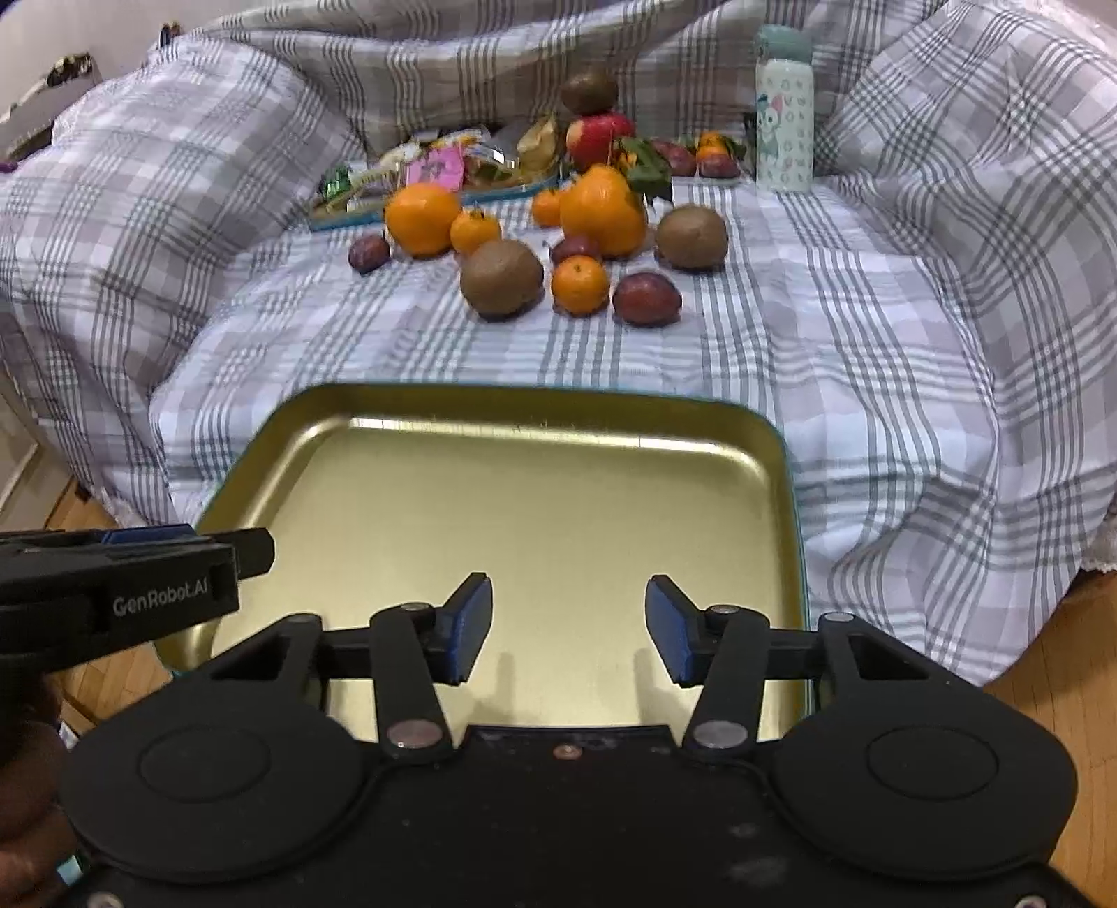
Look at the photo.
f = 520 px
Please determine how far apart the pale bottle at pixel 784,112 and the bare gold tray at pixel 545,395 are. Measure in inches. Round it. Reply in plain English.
The segment joining the pale bottle at pixel 784,112 and the bare gold tray at pixel 545,395 has a length of 16 in.

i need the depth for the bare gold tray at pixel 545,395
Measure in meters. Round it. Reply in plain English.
Looking through the camera, the bare gold tray at pixel 545,395 is about 0.29 m away.

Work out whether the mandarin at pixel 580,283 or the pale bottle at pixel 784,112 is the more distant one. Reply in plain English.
Of the two, the mandarin at pixel 580,283 and the pale bottle at pixel 784,112, the farther is the pale bottle.

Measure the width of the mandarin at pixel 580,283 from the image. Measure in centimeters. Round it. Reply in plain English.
The estimated width of the mandarin at pixel 580,283 is 4 cm.

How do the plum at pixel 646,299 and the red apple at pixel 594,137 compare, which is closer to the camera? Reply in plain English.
Of the two, the plum at pixel 646,299 and the red apple at pixel 594,137, the one nearest the camera is the plum.

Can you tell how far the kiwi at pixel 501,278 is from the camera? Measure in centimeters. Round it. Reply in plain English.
From where the picture was taken, the kiwi at pixel 501,278 is about 33 cm away.

